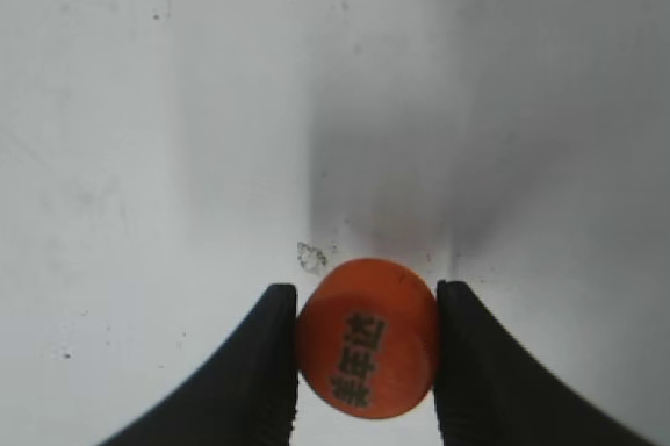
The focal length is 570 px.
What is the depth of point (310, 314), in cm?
11.2
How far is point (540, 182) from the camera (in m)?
0.128
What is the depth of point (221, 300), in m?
0.151
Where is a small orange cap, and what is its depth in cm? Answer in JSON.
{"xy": [367, 325], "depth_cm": 10.9}
